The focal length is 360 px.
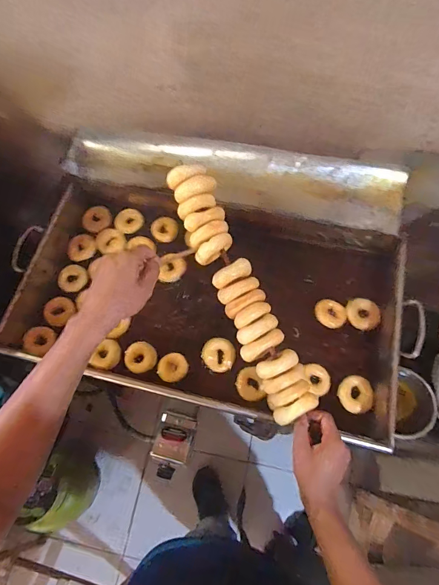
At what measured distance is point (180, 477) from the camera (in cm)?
145.9

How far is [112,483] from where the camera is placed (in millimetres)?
1442

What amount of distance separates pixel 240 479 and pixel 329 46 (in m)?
1.422

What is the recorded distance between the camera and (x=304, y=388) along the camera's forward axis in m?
0.608

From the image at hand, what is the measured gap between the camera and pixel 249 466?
4.734 feet

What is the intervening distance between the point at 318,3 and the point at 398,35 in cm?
14.1

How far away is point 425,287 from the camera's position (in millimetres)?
1128

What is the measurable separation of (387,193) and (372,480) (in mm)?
1123

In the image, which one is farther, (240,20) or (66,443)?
(66,443)

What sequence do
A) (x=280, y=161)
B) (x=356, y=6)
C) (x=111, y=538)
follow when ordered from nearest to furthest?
(x=356, y=6)
(x=280, y=161)
(x=111, y=538)

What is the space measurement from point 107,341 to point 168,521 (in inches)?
37.54

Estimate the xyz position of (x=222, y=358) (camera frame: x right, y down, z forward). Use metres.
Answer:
(0.007, 0.151, 0.821)

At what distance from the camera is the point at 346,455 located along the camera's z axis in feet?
1.799

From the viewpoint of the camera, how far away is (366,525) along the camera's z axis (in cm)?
123.9

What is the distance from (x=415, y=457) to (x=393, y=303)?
96.9cm

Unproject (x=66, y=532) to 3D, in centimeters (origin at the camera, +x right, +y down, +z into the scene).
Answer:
(-57.8, 91.3, 136.8)

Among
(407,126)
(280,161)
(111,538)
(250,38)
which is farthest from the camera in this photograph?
(111,538)

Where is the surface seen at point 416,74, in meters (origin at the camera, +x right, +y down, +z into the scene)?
(0.344, -0.380, 0.631)

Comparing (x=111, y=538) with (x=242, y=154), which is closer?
(x=242, y=154)

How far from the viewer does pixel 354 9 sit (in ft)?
1.825

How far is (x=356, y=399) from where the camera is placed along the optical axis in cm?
78.3

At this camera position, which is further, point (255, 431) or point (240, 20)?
point (255, 431)

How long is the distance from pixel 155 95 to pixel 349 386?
2.523 ft
